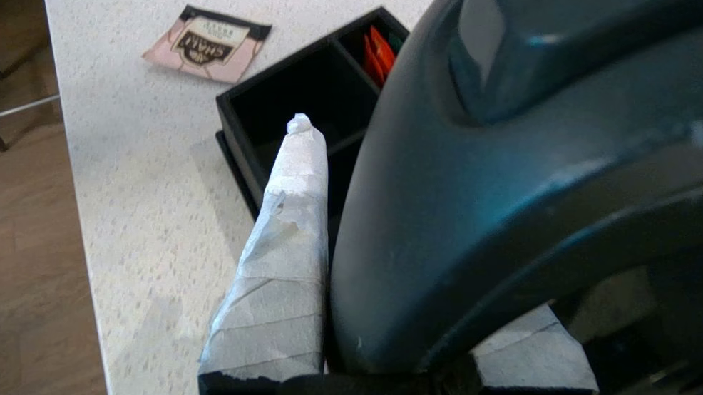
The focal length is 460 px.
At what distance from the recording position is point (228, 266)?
0.28 m

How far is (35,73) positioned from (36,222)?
0.66 meters

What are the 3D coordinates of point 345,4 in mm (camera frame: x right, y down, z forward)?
(-6, -195, 461)

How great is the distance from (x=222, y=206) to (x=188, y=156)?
57 millimetres

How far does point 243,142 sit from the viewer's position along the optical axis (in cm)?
25.6

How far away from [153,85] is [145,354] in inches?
9.14

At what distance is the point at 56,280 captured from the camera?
3.685ft

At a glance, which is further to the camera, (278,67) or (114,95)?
(114,95)

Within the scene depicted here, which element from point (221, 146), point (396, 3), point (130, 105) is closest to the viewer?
point (221, 146)

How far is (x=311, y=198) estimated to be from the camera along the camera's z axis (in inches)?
3.71

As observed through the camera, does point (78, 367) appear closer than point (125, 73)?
No

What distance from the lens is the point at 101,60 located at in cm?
40.4

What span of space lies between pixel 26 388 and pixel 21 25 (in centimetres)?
148.0

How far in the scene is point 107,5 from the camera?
0.46 metres

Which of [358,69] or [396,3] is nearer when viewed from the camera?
[358,69]

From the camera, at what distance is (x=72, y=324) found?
105.7 centimetres

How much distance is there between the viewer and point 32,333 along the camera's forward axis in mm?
1047

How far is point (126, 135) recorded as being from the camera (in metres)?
0.35

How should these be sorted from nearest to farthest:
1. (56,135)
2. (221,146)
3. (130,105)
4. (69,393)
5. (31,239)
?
(221,146), (130,105), (69,393), (31,239), (56,135)

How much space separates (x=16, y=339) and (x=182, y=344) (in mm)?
1073

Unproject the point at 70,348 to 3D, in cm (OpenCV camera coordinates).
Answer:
(-64.0, 34.3, 102.6)

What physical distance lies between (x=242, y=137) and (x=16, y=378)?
1.09 meters

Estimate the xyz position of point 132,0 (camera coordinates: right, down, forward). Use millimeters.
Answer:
(-228, -205, 462)
